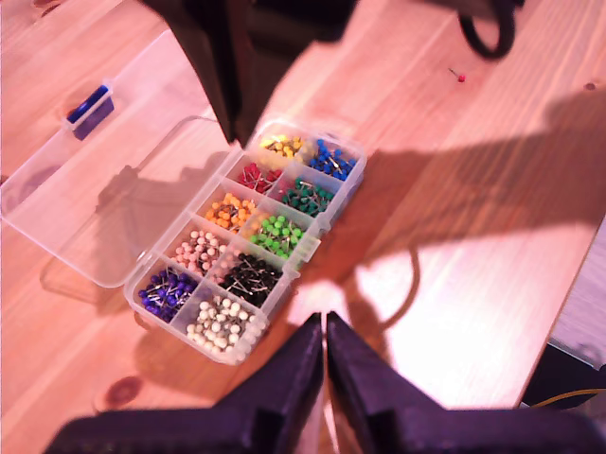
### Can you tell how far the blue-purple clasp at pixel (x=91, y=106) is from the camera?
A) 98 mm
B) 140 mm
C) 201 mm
C

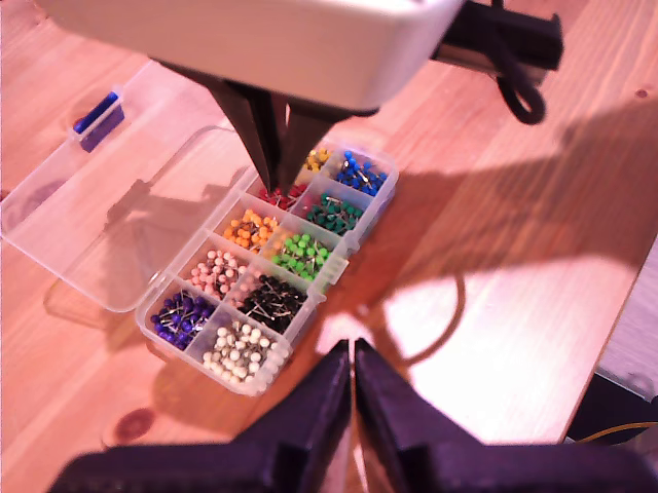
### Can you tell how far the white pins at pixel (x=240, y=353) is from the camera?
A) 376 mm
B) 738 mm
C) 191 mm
C

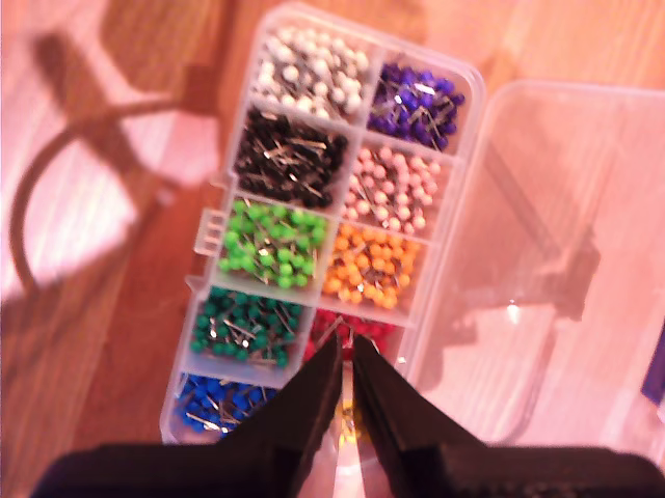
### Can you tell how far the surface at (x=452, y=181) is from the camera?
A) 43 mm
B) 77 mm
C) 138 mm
C

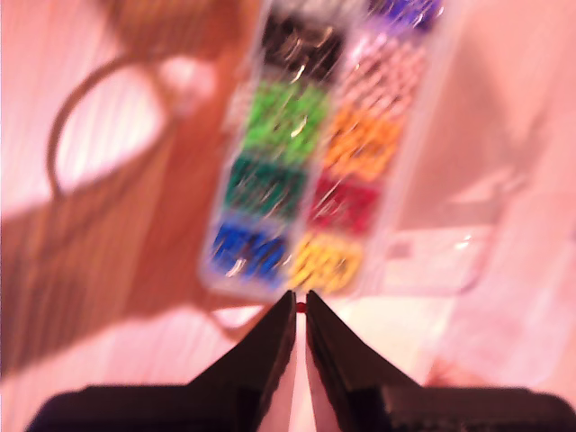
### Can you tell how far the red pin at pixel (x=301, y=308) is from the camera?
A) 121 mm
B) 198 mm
A

